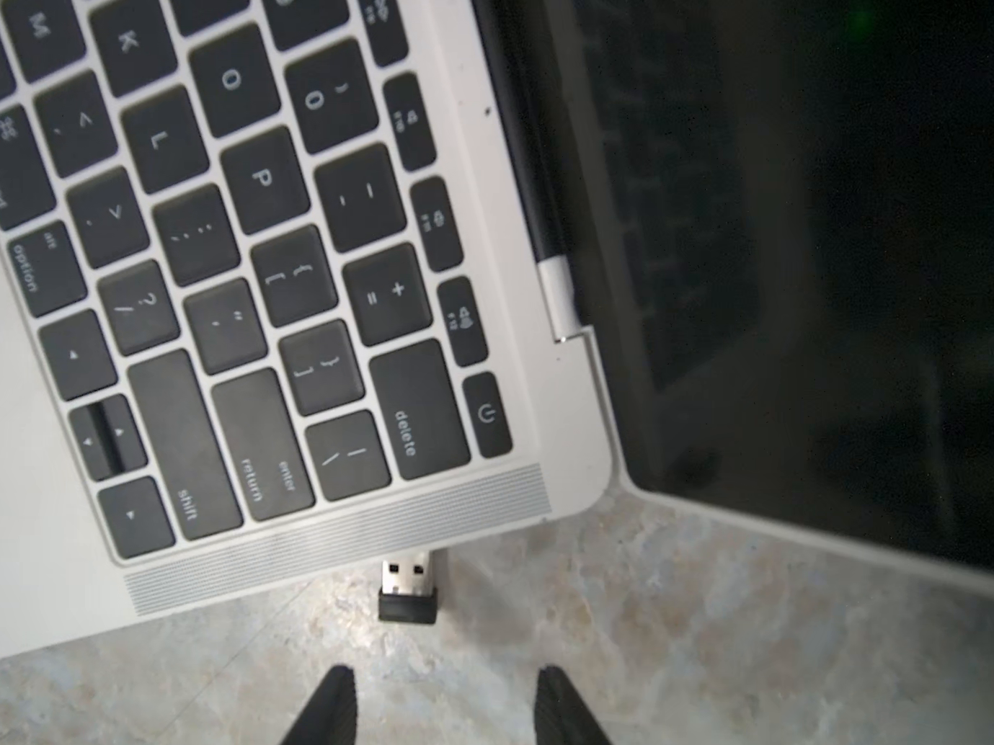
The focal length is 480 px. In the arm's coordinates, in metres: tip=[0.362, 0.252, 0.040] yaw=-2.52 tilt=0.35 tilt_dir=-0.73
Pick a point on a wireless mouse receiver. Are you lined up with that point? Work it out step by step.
Wireless mouse receiver: at (410, 589)
Going straight down, the gripper lands at: (462, 616)
Error right in the image ≈ -0.013 m
Error up in the image ≈ 0.008 m
Image right, in the arm's axes = (cos(yaw), sin(yaw)) = (cos(-2.52), sin(-2.52)) = (-0.813, -0.582)
Image up, in the arm's axes = (-sin(yaw), cos(yaw)) = (0.582, -0.813)
Move = error right × image right + error up × image up = -0.013 × (-0.813, -0.582) + 0.008 × (0.582, -0.813) = (0.015, 0.001) m
New position = tip + move = (0.362, 0.252) + (0.015, 0.001) = (0.377, 0.253) m
Length of the move = √(0.015² + 0.001²) = 0.015 m
Lined up (within 0.02 m)? 0.015 < 0.02, so yes
